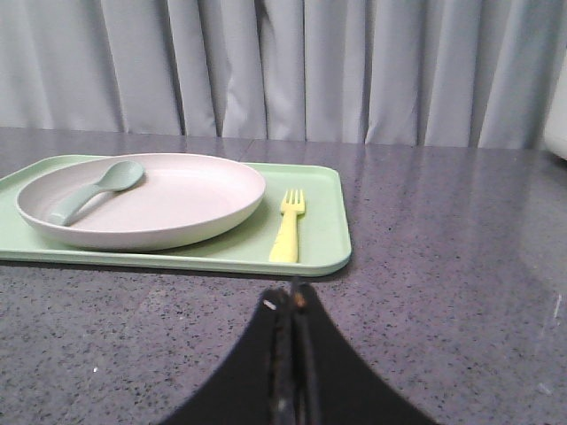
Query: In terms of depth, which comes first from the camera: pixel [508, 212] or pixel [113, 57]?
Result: pixel [508, 212]
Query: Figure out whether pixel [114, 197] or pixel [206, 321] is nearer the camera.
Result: pixel [206, 321]
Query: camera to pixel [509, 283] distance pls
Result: 32.6 cm
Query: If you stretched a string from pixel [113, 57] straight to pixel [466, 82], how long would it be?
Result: 57.5 cm
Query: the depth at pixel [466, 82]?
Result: 68.8 cm
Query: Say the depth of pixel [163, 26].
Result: 72.2 cm
